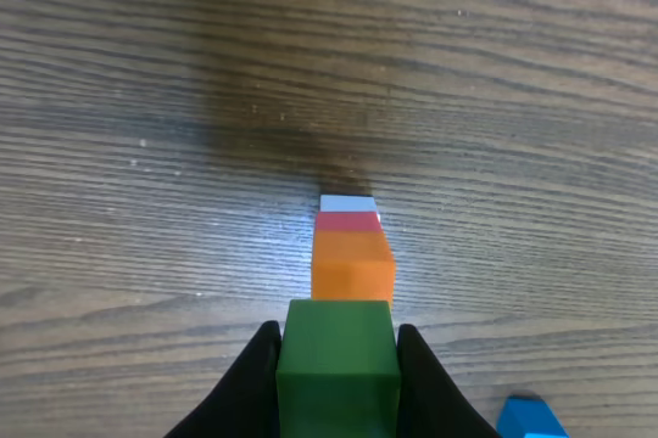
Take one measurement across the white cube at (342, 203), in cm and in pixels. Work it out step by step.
Real size: about 2.6 cm
Edge pixels: (319, 203), (375, 204)
Size in the image = sqrt((375 - 319)^2 + (204 - 203)^2) = 56 px
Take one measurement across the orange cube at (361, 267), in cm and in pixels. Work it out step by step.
Real size: about 2.7 cm
Edge pixels: (312, 266), (394, 269)
Size in the image = sqrt((394 - 312)^2 + (269 - 266)^2) = 82 px
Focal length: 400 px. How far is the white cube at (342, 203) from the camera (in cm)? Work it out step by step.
Distance = focal length * real size / size in the image = 400 * 2.6 / 56 = 18.6 cm
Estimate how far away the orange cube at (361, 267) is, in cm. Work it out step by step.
Distance = focal length * real size / size in the image = 400 * 2.7 / 82 = 13.2 cm
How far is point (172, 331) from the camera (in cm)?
21.7
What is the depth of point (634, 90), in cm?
18.2
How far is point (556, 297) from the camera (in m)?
0.217
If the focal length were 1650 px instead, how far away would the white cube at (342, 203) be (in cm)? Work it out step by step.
Distance = focal length * real size / size in the image = 1650 * 2.6 / 56 = 76.6 cm
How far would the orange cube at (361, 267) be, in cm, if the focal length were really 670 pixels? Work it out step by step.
Distance = focal length * real size / size in the image = 670 * 2.7 / 82 = 22.1 cm
